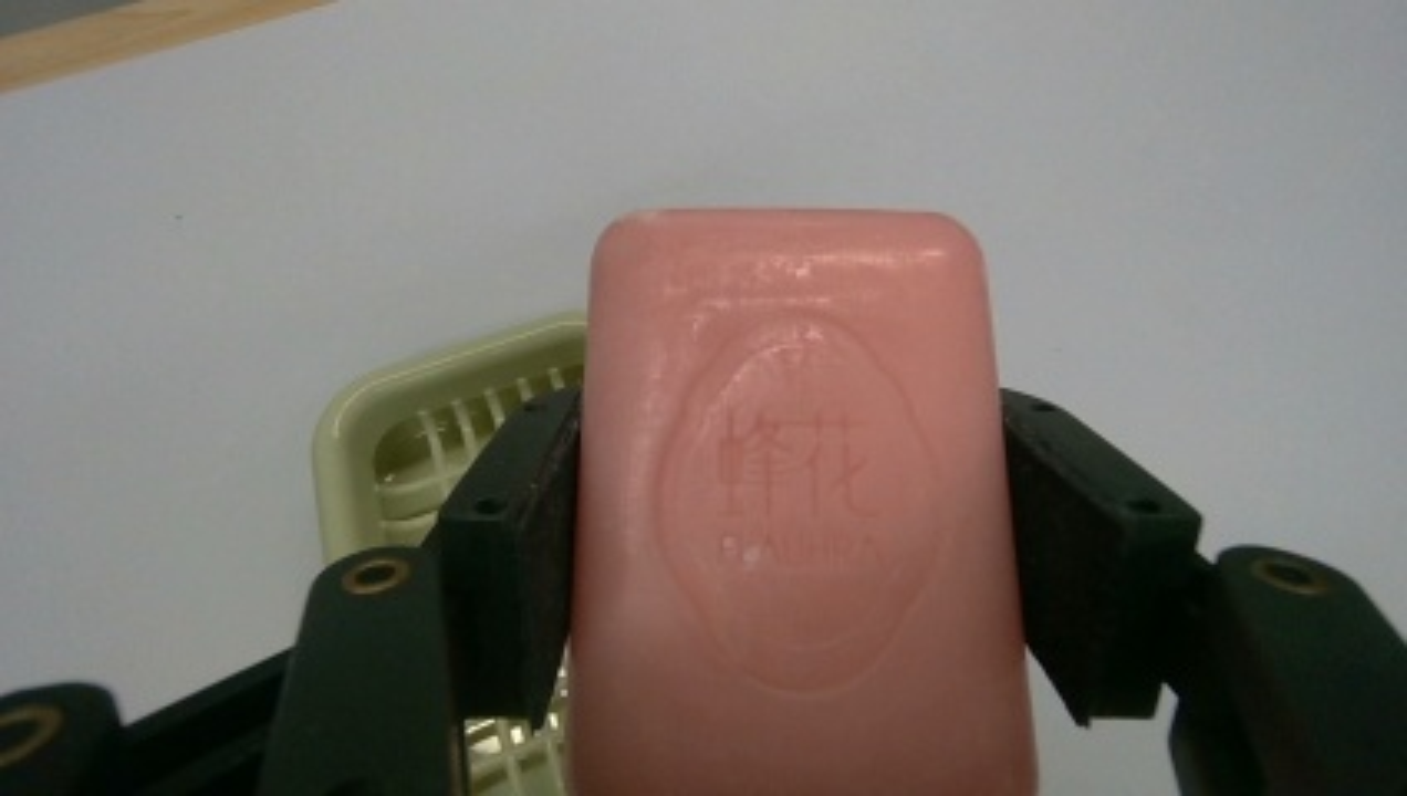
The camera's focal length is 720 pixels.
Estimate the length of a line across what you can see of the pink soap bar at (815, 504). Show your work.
Physical size ≈ 4.6 cm
Edges: (582, 504), (1007, 504)
Size in pixels = 1007 - 582 = 425 px
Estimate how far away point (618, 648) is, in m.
0.072
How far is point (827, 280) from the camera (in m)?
0.080
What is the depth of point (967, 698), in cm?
7.1
